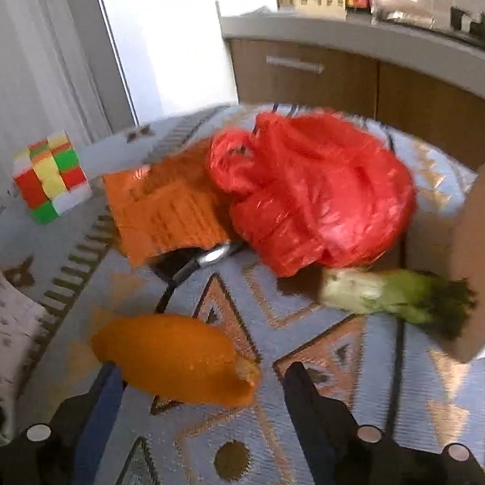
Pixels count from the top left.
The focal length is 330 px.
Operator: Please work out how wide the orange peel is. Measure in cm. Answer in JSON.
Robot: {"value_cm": 4.0}
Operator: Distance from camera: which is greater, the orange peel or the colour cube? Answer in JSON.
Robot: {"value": "colour cube"}
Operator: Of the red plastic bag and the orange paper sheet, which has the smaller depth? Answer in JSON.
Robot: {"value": "red plastic bag"}
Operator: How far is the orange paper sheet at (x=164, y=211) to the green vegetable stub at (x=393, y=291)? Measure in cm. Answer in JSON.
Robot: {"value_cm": 13.0}
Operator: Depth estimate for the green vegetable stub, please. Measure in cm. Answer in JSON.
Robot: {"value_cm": 14.2}
